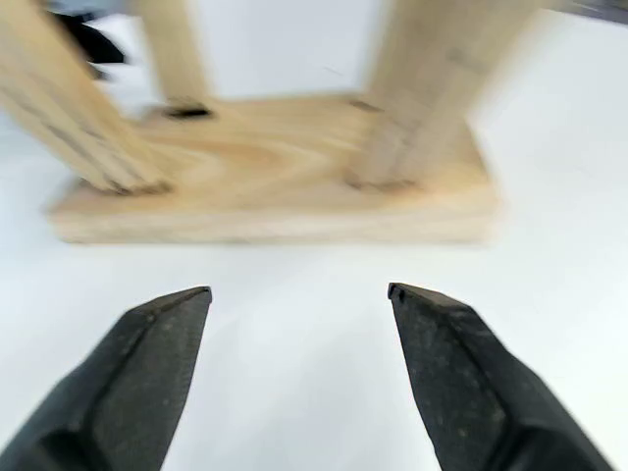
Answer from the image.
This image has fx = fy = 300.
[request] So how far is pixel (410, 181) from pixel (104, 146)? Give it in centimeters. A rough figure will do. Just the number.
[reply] 15
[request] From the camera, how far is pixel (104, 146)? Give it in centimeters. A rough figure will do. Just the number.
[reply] 15
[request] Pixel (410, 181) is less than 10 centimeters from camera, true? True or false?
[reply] false
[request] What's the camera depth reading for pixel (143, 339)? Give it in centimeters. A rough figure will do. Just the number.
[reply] 6
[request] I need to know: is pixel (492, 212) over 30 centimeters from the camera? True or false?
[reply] false
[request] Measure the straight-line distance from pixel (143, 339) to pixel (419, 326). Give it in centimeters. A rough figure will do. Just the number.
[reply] 7
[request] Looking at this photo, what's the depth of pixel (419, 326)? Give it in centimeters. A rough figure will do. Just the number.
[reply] 8
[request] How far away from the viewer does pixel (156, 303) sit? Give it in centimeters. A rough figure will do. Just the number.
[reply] 8
